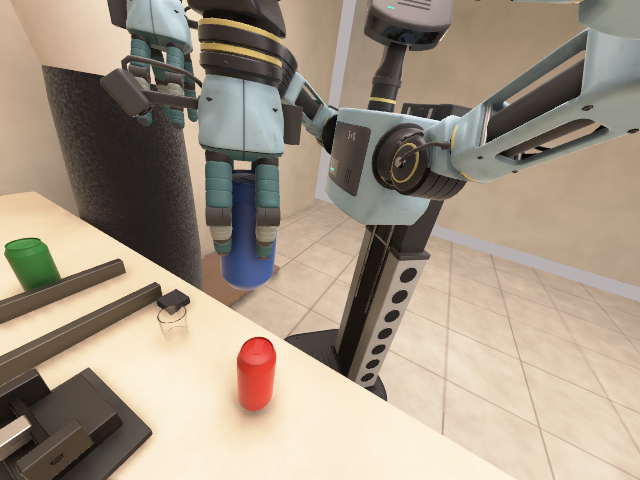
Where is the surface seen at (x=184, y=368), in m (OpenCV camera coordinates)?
(-0.244, 0.232, 0.429)

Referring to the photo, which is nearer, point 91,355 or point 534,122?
point 534,122

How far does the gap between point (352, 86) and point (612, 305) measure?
3.917 m

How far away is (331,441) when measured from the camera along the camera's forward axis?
0.366m

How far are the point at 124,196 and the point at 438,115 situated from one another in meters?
0.959

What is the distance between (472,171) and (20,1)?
1060 mm

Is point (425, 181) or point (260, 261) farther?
point (425, 181)

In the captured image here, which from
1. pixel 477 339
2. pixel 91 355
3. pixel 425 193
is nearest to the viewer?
pixel 425 193

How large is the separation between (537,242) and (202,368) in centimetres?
404.4

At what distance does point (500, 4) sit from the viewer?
2.522 meters

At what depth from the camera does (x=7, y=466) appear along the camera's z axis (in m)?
0.262

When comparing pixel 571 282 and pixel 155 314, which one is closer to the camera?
pixel 155 314

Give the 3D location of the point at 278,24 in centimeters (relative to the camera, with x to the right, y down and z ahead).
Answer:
(-3.0, -15.6, 17.2)

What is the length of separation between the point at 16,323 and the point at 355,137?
0.762 meters

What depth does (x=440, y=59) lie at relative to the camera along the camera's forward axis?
114.34 inches

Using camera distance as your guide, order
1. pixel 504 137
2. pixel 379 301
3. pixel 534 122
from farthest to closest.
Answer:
pixel 379 301 → pixel 504 137 → pixel 534 122

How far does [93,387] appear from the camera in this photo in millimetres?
340

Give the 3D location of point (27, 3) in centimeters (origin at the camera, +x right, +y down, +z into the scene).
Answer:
(-69.4, -56.1, 56.5)

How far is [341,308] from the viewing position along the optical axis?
68.32 inches

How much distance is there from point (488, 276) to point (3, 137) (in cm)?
345.5

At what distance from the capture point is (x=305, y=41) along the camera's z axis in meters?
2.230

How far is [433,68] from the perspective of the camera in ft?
9.728

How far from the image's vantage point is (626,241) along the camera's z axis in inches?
106.53
